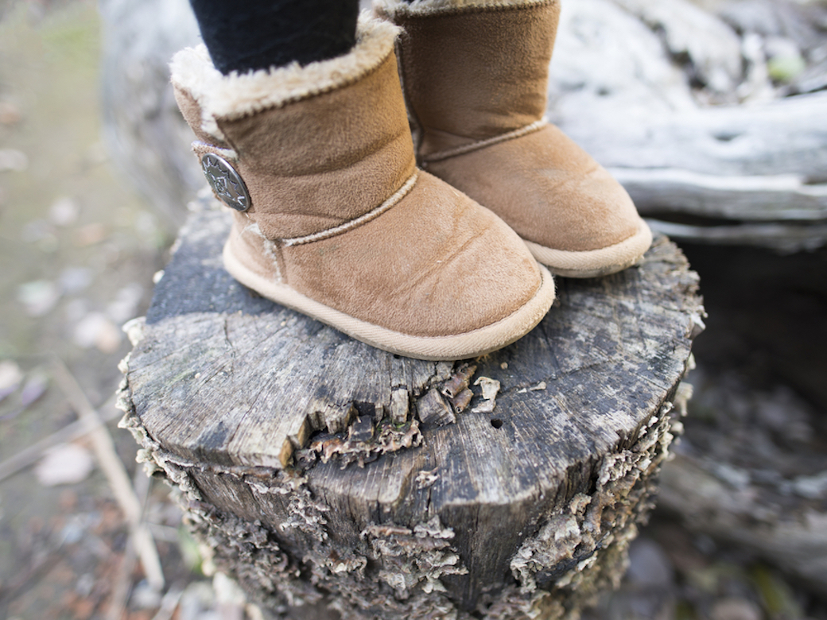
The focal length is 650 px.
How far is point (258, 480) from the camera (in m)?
0.280
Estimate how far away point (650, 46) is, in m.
0.615
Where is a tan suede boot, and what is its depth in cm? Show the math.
Position in the image: (355, 207)
Endpoints: (180, 52), (506, 343)
Size in the image = sqrt((506 - 180)**2 + (343 - 52)**2) = 437 px
Real size ~ 20.6 cm
Depth = focal length * real size / size in the image = 650 * 20.6 / 437 = 30.6 cm
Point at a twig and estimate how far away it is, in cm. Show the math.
Position in the image: (114, 476)
Endpoints: (56, 356), (164, 587)
Size in the image = sqrt((164 - 56)**2 + (587 - 356)**2) = 255 px
Real size ~ 22.5 cm
Depth = focal length * real size / size in the image = 650 * 22.5 / 255 = 57.4 cm
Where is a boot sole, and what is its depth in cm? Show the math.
Position in the image: (400, 339)
Endpoints: (225, 267), (526, 333)
Size in the image = sqrt((526 - 225)**2 + (333 - 267)**2) = 308 px
Real size ~ 14.6 cm
Depth = focal length * real size / size in the image = 650 * 14.6 / 308 = 30.8 cm
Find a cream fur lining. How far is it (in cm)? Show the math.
Position in the image: (277, 80)
Endpoints: (192, 95), (392, 48)
Size in the image = sqrt((392 - 192)**2 + (95 - 48)**2) = 205 px
Real size ~ 8.2 cm
Depth = focal length * real size / size in the image = 650 * 8.2 / 205 = 26.0 cm
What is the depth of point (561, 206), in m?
0.350
